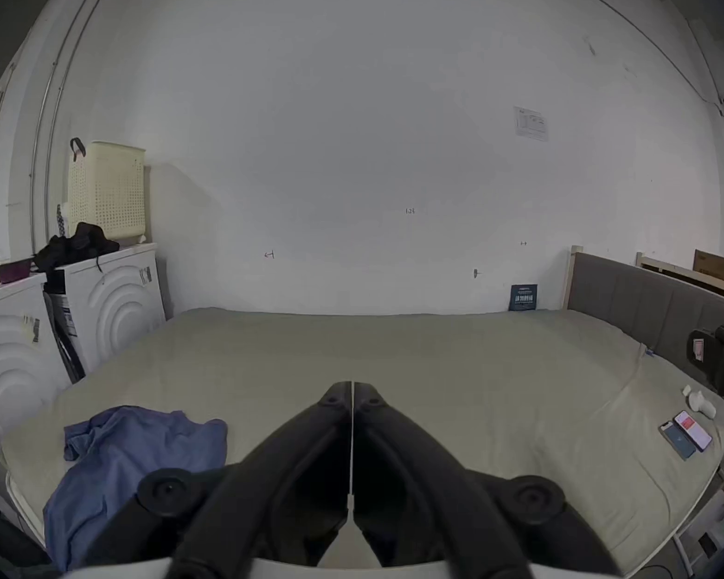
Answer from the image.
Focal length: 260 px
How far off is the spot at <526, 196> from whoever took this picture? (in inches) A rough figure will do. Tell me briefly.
Roughly 44 inches from the viewpoint.
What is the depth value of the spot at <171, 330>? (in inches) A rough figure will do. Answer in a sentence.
It's about 36 inches away.
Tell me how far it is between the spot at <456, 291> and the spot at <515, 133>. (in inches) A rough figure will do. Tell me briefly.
Roughly 35 inches.
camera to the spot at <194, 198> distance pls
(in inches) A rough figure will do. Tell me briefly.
Looks like 43 inches.
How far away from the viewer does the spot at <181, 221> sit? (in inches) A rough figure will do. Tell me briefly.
Roughly 44 inches from the viewpoint.
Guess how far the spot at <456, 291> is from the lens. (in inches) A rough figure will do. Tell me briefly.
49 inches or so.
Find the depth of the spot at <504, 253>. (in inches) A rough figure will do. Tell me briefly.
Looks like 47 inches.
